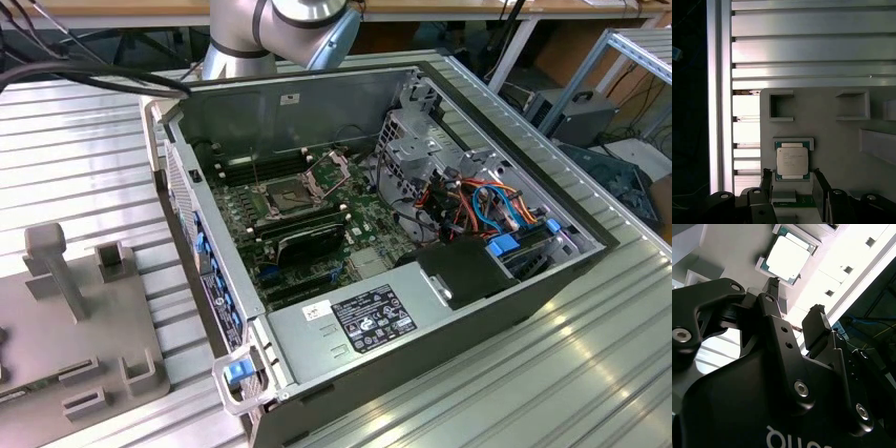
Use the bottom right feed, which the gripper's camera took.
Looking at the point at column 803, row 278 and the point at column 790, row 415, the one further back is the point at column 803, row 278.
A straight line from the point at column 758, row 261 to the cpu seen at column 788, row 257 would be 4 centimeters long.
By my estimate, the cpu seen at column 788, row 257 is 22 centimeters from the camera.
From the point at column 778, row 427 to the point at column 716, row 275 it is 21 centimeters.
The z-distance from the camera to the point at column 726, row 394 is 6 centimeters.
The distance from the camera to the point at column 716, row 275 is 22 centimeters.
